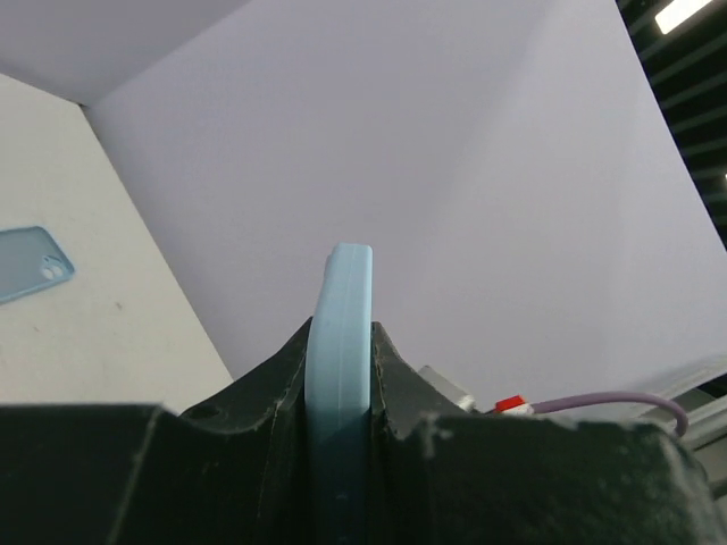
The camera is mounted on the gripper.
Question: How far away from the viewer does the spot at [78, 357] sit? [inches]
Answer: 20.2 inches.

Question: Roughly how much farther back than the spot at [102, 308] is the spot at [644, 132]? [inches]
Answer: 9.0 inches.

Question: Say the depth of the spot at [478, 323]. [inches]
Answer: 33.6 inches.

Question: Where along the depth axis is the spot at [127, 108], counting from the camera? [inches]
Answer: 32.9 inches.

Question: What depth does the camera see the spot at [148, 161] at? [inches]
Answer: 33.1 inches.

